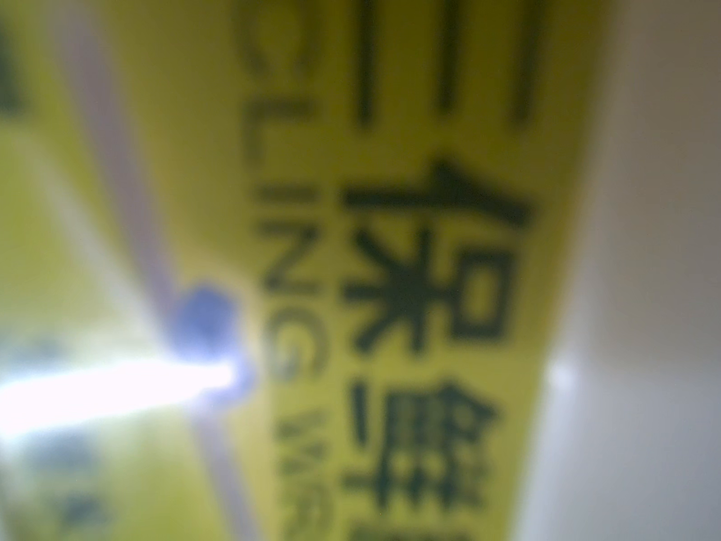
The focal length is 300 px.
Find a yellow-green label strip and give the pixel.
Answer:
[407, 281]

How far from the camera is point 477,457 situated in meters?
0.04

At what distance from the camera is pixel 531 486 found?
44 mm

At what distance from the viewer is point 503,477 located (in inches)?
1.49

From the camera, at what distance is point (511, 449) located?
1.43 inches

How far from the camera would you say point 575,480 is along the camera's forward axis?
49mm

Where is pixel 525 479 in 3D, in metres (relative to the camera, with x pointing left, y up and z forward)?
(-0.022, -0.026, 0.041)

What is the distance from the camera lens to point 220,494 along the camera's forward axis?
0.149 ft

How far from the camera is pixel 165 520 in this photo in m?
0.05

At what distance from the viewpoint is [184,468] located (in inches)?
1.73
